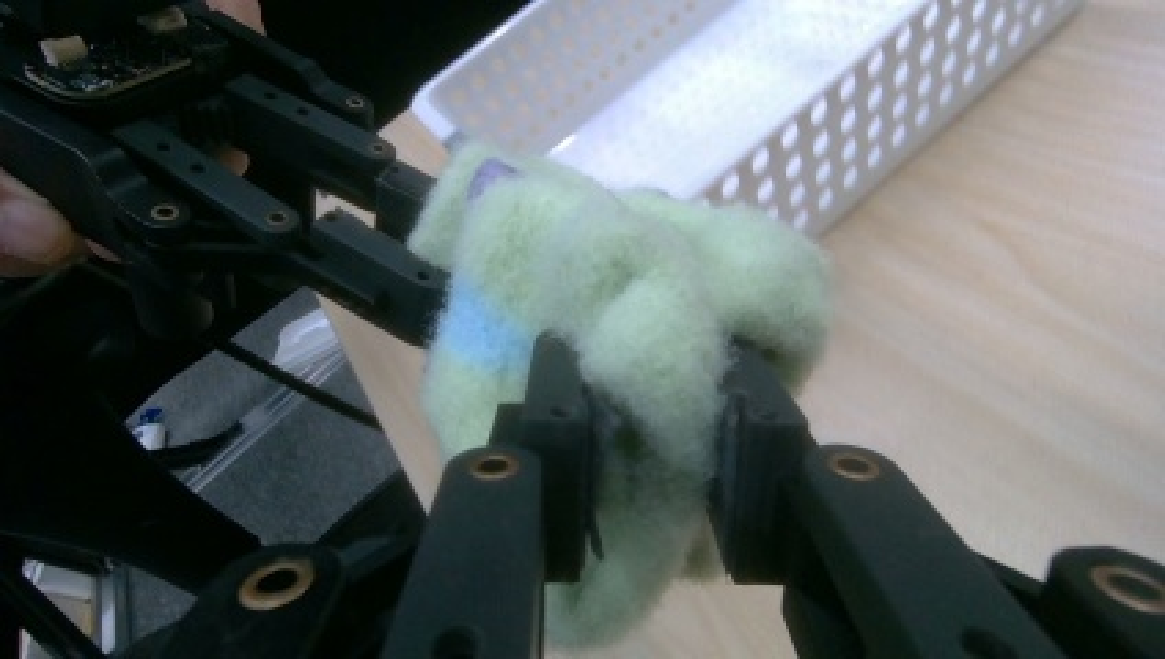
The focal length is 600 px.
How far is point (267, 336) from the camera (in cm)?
158.1
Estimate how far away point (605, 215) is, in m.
0.089
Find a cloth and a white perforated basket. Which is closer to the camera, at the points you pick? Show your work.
Cloth: at (649, 275), depth ≈ 8.4 cm
White perforated basket: at (754, 102), depth ≈ 34.5 cm
Depths: 8.4 < 34.5
Answer: cloth
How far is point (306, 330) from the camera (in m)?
1.500
